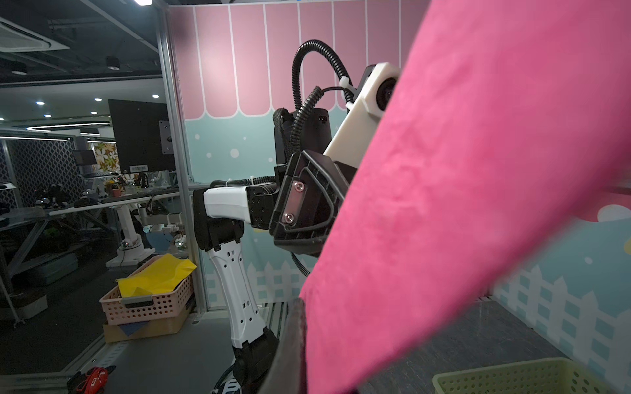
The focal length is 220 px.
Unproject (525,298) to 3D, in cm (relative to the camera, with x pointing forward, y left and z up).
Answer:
(67.7, -66.1, -31.7)

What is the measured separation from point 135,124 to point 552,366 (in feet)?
4.06

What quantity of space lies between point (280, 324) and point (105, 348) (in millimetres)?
507

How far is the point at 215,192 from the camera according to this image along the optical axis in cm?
39.3

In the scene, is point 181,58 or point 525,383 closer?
point 525,383

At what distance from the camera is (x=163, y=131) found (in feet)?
2.65

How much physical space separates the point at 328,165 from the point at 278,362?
102 millimetres

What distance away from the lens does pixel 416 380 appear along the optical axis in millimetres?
507

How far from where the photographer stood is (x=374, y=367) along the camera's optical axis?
52 millimetres

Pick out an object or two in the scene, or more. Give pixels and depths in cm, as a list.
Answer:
- pink perforated crate [146,309]: 64.3 cm
- barcode sticker [138,168]: 77.9 cm

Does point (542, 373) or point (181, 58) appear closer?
point (542, 373)

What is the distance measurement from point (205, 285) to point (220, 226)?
1.477 feet

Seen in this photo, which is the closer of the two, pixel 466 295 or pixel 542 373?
pixel 466 295

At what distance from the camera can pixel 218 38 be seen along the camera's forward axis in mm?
679

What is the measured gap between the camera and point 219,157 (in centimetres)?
72.5

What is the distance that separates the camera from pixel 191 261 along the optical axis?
0.75 m

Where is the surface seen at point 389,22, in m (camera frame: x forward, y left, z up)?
(0.694, -0.251, 0.491)

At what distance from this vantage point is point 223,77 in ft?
2.28
